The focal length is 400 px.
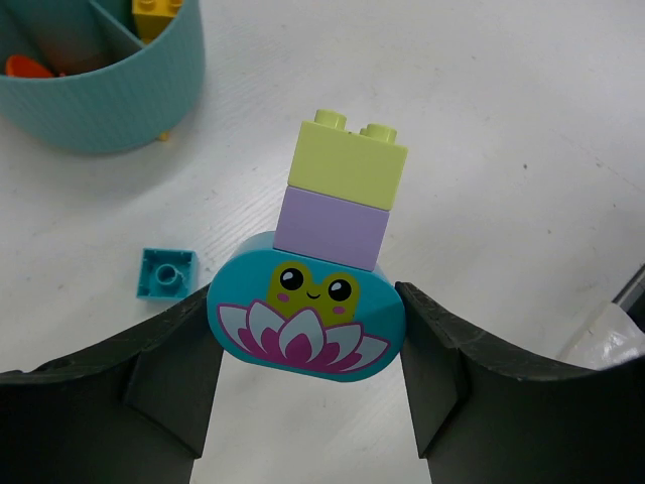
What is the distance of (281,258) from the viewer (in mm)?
116

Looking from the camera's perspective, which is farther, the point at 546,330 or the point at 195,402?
the point at 546,330

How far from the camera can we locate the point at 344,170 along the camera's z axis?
0.371 ft

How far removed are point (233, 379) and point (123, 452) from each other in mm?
189

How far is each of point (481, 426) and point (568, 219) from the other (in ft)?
1.046

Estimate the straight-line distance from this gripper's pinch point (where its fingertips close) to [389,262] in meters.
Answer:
0.152

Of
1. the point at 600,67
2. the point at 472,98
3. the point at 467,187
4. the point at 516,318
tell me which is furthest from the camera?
the point at 600,67

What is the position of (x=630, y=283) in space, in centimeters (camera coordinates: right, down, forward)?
(24.8, 2.9, 31.7)

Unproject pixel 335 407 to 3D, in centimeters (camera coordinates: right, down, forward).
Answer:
(0.6, 10.6, 25.9)

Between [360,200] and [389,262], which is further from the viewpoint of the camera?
[389,262]

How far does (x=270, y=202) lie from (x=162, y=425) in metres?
0.214

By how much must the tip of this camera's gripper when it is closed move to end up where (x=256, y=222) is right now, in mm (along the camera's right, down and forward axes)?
(-44, -35, 136)

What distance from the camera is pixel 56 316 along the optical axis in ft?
0.814

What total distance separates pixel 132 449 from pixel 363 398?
207mm

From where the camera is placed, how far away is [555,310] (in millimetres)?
301

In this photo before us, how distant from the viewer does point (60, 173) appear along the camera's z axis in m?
0.272

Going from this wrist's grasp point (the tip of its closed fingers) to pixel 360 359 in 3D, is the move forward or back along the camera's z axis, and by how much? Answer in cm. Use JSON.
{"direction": "back", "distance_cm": 2.3}

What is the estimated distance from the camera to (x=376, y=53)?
343 millimetres

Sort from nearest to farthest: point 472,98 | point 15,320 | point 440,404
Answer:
1. point 440,404
2. point 15,320
3. point 472,98

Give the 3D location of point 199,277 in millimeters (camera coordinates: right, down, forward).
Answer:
(-86, 20, 268)

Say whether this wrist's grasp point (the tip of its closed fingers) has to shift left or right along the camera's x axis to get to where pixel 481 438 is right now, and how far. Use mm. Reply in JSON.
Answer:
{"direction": "right", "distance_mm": 33}

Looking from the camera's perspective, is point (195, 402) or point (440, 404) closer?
point (440, 404)

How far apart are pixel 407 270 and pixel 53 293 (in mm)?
240

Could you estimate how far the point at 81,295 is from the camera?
9.98 inches

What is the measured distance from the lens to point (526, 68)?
0.366 metres

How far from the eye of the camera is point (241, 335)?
0.399ft

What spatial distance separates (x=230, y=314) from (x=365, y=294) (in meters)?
0.041
